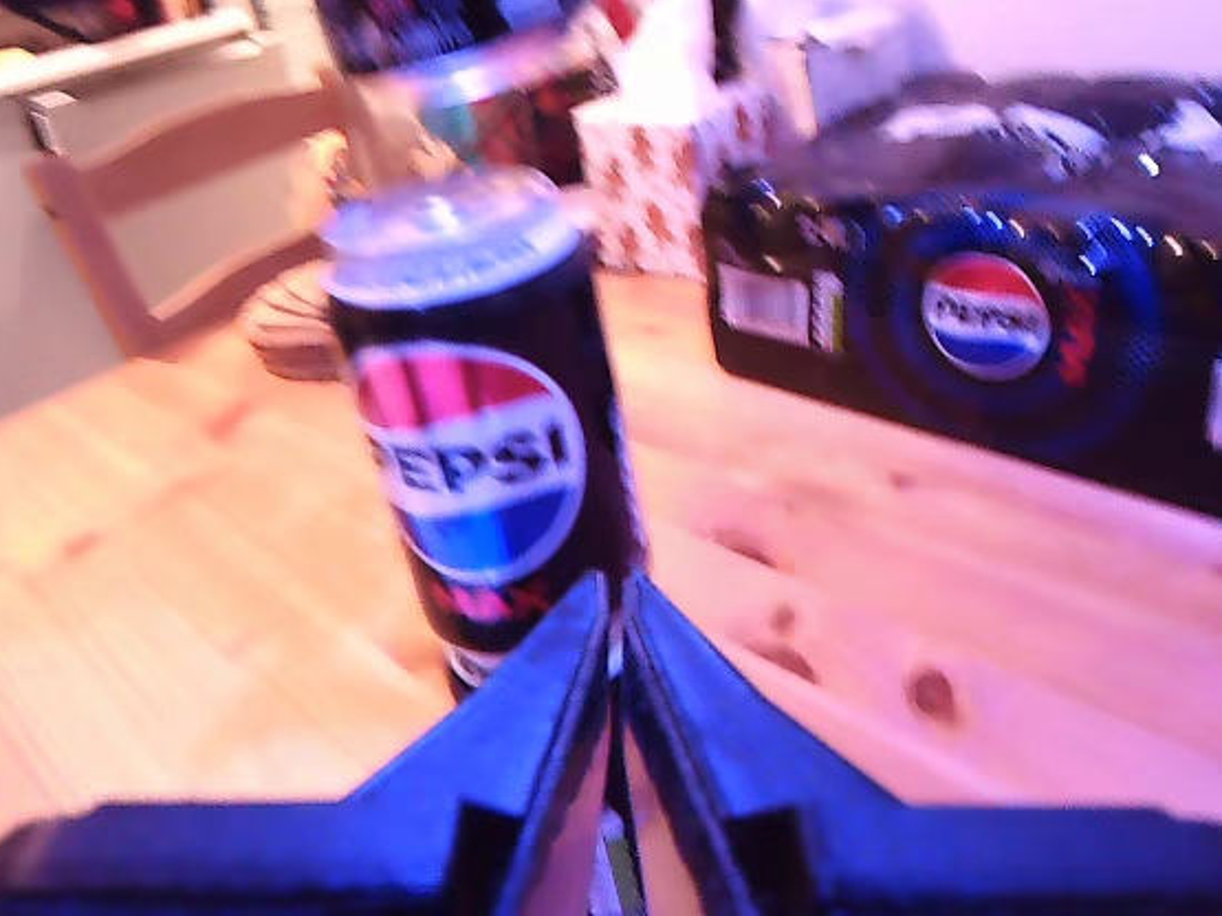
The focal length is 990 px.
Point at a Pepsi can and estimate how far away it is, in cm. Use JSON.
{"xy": [463, 304], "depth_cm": 20.9}
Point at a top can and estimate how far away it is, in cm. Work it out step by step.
Position in the image: (459, 238)
Edge pixels: (334, 264), (565, 216)
Size in pixels = sqrt((565 - 334)**2 + (264 - 216)**2) = 236 px
Physical size ~ 5.2 cm
Depth = focal length * physical size / size in pixels = 990 * 5.2 / 236 = 21.8 cm
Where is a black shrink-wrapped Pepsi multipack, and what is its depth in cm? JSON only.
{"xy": [1027, 267], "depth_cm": 44.4}
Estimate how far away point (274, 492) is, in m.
0.60
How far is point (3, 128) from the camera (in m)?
1.74
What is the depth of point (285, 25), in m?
2.05
